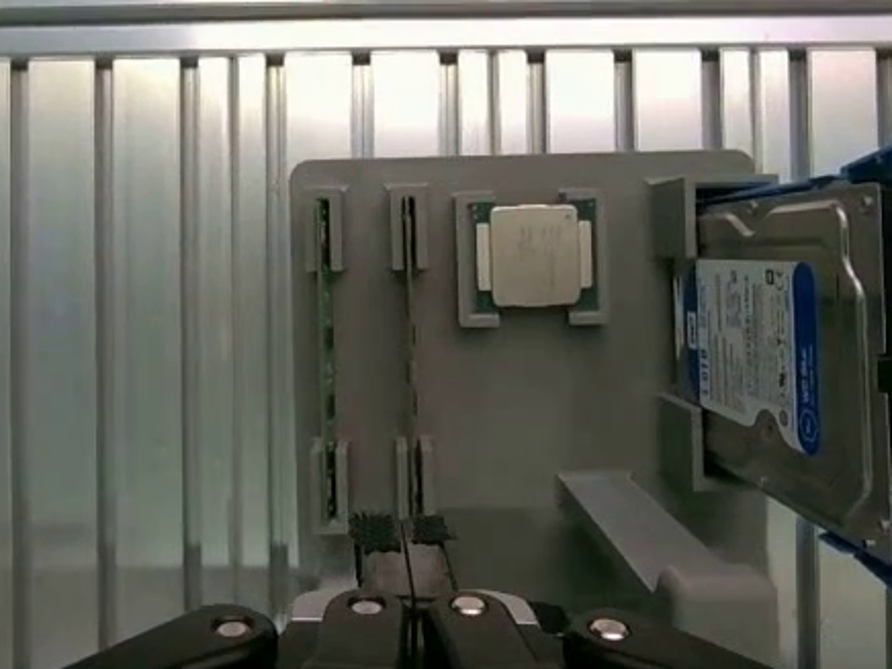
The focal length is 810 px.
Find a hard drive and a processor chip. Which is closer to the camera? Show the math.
Hard drive: pixel (780, 363), depth ~ 26.0 cm
Processor chip: pixel (534, 250), depth ~ 34.5 cm
Depths: 26.0 < 34.5
Closer: hard drive
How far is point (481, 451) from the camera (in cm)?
35.6
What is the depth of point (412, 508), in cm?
33.7
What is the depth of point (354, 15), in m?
0.374
